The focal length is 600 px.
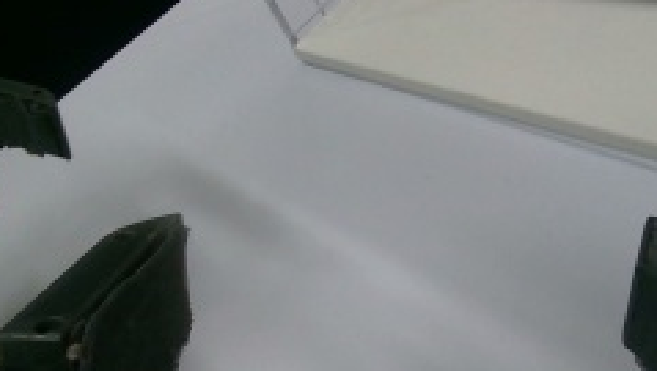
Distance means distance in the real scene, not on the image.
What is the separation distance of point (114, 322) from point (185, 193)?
29.3 centimetres

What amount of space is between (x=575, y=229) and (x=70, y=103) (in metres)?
0.442

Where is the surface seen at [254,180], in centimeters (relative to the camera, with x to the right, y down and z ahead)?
(-4.1, -0.3, 33.6)

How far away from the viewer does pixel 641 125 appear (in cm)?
22.8

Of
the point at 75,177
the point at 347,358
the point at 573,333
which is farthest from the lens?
the point at 75,177

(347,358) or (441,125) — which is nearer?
(347,358)

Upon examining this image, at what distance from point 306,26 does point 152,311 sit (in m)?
0.367

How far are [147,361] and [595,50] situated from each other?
0.822ft

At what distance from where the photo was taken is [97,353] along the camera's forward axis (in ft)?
0.217

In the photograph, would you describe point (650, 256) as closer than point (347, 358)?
Yes

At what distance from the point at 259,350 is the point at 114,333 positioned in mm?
191

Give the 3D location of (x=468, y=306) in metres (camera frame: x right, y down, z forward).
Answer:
(0.053, 0.046, 0.223)

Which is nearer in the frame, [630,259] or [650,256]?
[650,256]

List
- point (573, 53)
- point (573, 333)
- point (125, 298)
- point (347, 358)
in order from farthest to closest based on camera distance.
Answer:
point (573, 53) > point (347, 358) > point (573, 333) > point (125, 298)

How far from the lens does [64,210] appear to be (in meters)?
0.405

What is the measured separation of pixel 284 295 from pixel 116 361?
0.200 metres

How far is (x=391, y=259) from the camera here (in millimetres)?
255

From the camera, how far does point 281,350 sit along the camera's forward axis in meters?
0.248

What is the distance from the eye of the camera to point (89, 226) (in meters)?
0.378

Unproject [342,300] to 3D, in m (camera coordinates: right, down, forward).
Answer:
(0.006, 0.049, 0.252)

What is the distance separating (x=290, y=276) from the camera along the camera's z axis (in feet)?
0.902

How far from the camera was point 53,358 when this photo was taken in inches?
2.44

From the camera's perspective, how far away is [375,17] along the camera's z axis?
0.370 metres
